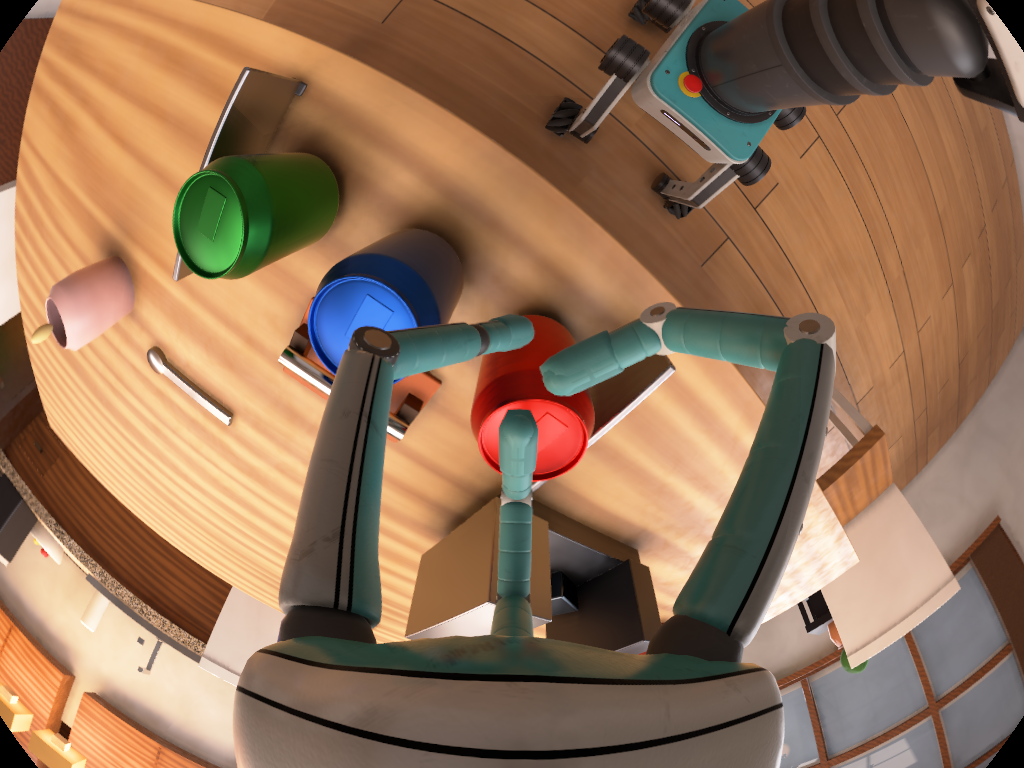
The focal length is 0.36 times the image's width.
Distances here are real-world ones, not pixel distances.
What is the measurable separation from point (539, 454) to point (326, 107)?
0.836ft

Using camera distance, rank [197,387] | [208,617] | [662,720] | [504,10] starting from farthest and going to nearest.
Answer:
[208,617], [504,10], [197,387], [662,720]

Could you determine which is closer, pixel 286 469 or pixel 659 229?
pixel 286 469

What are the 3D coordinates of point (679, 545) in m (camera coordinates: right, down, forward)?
(0.211, 0.203, 0.399)

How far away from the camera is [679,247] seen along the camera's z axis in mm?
927

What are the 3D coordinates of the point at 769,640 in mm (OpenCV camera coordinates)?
(2069, 2061, 1924)

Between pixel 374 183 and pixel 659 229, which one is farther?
pixel 659 229

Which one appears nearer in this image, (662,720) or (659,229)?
(662,720)

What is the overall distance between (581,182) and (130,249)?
3.090 feet

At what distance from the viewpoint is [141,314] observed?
0.245 metres

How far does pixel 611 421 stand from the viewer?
220 millimetres

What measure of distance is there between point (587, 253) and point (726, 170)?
23.55 inches

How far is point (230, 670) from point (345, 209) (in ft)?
5.641

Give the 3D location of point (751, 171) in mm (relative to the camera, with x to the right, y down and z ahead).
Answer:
(460, -408, 518)

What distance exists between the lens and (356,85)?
16.3 centimetres

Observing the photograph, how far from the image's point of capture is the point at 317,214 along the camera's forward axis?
175mm

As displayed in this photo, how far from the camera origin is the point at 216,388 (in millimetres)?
292

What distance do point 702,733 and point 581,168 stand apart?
1017 mm

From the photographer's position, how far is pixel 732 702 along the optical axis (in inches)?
0.95

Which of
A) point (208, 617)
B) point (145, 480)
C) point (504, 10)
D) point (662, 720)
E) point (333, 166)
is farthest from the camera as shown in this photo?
point (208, 617)

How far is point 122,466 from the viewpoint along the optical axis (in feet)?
1.324

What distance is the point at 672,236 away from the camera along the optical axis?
0.912 m

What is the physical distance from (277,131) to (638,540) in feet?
1.709
